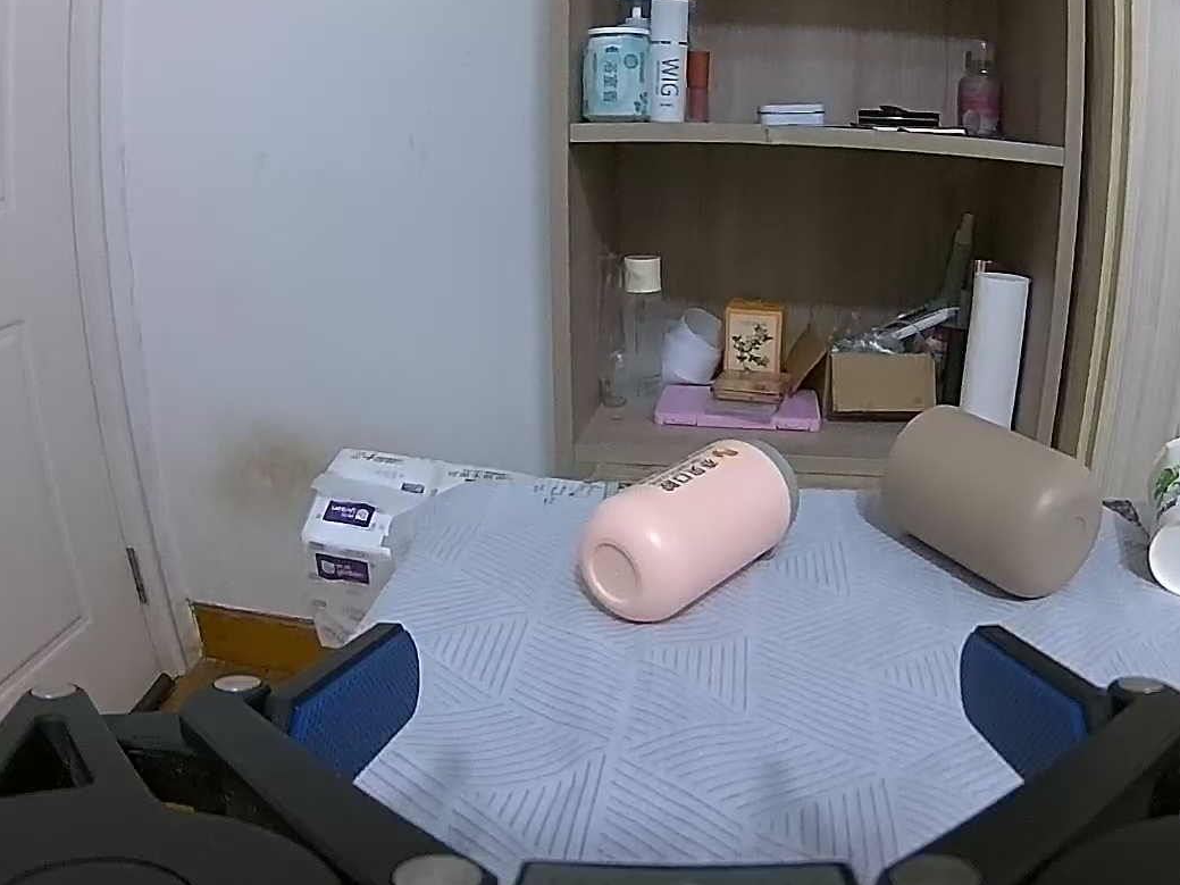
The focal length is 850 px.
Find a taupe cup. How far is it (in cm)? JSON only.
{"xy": [994, 501], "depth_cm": 39.8}
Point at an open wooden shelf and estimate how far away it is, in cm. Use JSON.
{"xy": [818, 135], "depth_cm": 72.4}
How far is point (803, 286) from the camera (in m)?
1.04
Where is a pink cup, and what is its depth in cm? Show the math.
Pixel: (687, 529)
Opposite edges: (657, 473), (719, 587)
Apparent size = sqrt((719 - 657)**2 + (587 - 473)**2) = 130 px
True size ~ 6.1 cm
Depth = focal length * true size / apparent size = 850 * 6.1 / 130 = 39.9 cm
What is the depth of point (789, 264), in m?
1.03
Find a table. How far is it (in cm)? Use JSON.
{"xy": [670, 734], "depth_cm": 30.9}
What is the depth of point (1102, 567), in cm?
43.7
